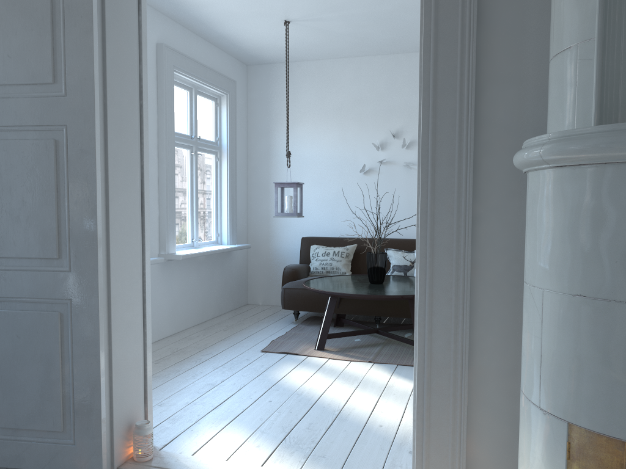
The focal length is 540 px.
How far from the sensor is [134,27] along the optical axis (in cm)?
242

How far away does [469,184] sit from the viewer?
1.81 meters

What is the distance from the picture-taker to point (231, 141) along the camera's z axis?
5.83m

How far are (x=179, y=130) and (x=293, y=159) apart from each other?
1.53 metres

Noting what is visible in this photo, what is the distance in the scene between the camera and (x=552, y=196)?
1.37 meters

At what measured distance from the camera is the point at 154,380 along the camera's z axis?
3.62 metres

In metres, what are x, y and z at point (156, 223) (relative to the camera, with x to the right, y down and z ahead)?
(-1.34, -0.18, 4.63)

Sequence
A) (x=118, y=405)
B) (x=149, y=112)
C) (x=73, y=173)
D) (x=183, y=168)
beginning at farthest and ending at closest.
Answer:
(x=183, y=168)
(x=149, y=112)
(x=118, y=405)
(x=73, y=173)

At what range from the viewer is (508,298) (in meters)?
1.85

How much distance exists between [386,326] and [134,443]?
3245mm

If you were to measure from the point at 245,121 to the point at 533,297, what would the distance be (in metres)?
5.28

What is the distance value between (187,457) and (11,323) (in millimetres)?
971

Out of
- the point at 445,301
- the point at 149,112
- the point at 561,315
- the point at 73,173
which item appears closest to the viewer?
the point at 561,315

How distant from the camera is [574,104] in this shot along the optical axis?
1.37 meters

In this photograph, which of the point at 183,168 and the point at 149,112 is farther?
the point at 183,168

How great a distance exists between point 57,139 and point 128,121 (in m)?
0.31

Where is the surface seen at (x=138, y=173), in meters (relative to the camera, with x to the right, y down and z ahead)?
(-0.80, -0.32, 2.48)

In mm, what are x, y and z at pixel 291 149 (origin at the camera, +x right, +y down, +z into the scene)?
(-242, -1093, 6220)

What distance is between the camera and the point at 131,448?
2.48 meters

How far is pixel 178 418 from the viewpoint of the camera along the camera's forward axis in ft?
9.73

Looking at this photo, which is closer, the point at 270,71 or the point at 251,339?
the point at 251,339

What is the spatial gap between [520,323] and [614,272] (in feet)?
2.14

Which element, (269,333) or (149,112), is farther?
(269,333)
